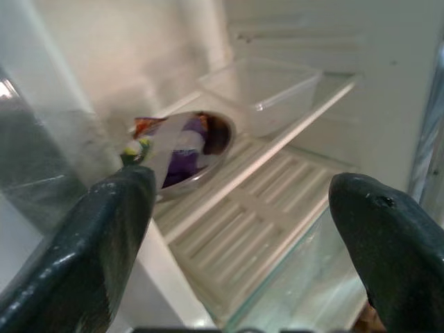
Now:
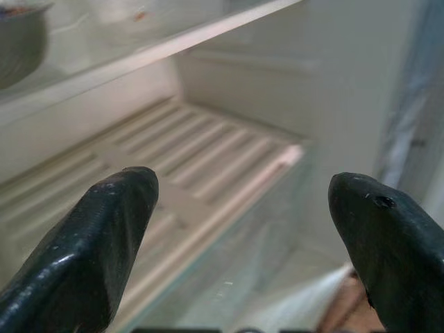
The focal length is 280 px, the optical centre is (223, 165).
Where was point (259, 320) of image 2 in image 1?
[320, 300]
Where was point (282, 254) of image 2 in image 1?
[334, 252]
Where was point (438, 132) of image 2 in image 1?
out of view
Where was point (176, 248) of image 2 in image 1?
[278, 245]
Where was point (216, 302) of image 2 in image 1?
[291, 285]
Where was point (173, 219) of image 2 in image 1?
[273, 228]
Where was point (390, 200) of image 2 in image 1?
on the gripper
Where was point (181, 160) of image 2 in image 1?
[268, 187]
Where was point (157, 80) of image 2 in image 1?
hidden
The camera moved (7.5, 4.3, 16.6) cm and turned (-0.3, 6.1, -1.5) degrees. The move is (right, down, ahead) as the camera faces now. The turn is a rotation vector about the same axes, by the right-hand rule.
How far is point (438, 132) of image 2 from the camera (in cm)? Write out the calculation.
Same point in image 1: out of view, so can't triangulate
Estimated depth ≈ 28.5 cm
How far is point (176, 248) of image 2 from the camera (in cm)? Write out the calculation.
Same point in image 1: (278, 245)
Lens distortion: small
Corrected for the turn = (278, 245) rotated by (0.3, -6.1, 1.5) degrees = (245, 243)
Parallax in x = 245 - 176 = 69 px
Pixels from centre = 245 - 223 = 22 px
Depth = (focal length · move right - pixels from centre · move ahead) / parallax = (280 · 7.5 - 22 · 16.6) / 69 = (2100 - 365.2) / 69 = 1734.8 / 69 = 25.1 cm
